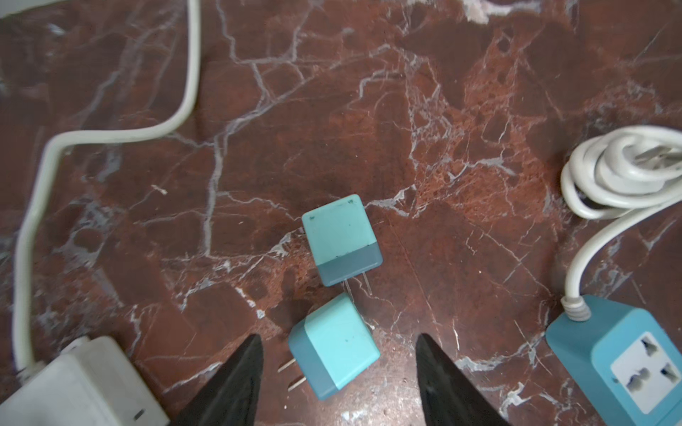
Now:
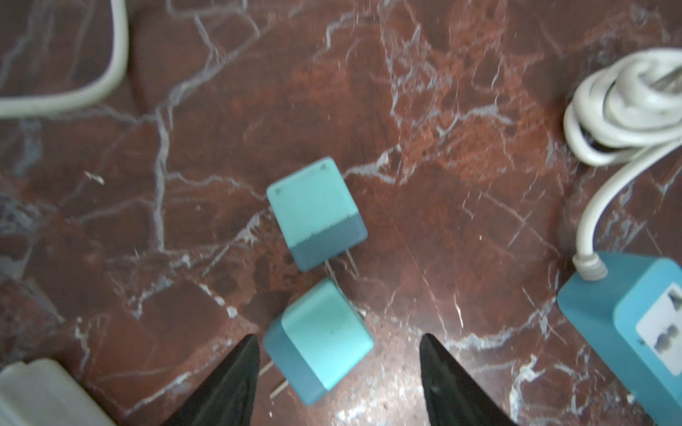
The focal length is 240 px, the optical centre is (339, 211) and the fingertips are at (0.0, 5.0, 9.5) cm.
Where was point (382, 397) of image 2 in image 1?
[383, 404]
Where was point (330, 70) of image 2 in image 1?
[360, 116]
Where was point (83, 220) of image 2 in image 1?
[146, 223]
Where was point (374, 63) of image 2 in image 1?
[398, 113]
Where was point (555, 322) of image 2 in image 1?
[542, 354]
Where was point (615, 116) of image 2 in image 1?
[604, 180]
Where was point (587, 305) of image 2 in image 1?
[571, 342]
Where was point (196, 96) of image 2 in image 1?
[248, 129]
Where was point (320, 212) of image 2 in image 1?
[345, 239]
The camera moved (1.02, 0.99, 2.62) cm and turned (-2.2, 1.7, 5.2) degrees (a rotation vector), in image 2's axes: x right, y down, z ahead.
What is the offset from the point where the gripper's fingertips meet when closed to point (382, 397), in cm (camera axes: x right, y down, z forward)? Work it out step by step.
Same point in image 1: (383, 404)
Lens distortion: small, but non-square pixels can throw off triangulation
Estimated depth ≈ 14.8 cm
Right of the camera ≈ 2.6 cm
Down from the camera ≈ 10.8 cm
From the fingertips = (right, down, depth) − fingertips = (2.6, 10.8, 14.8) − (0.0, 5.0, 9.5) = (2.6, 5.8, 5.3) cm
Would closing now pinch that exact spot? no
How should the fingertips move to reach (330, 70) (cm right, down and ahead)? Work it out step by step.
Same point in image 1: (360, 116)
Lens distortion: small
With the camera's turn undone = (360, 116) rotated by (2.2, -1.7, -5.2) degrees = (344, 104)
Parallax in y = 104 − 70 = 34 px
Pixels from centre = 104 − 211 = -107 px
Depth = (focal length × move down − pixels from centre × move ahead) / parallax = (240 × 0.99 − (-107) × 2.62) / 34 = (237.6 − (-280.34)) / 34 = 517.94 / 34 = 15.2 cm
Right of the camera ≈ -0.6 cm
Down from the camera ≈ -8.4 cm
From the fingertips = (right, down, depth) − fingertips = (-0.6, -8.4, 15.2) − (0.0, 5.0, 9.5) = (-0.6, -13.4, 5.7) cm
Would closing now pinch that exact spot? no
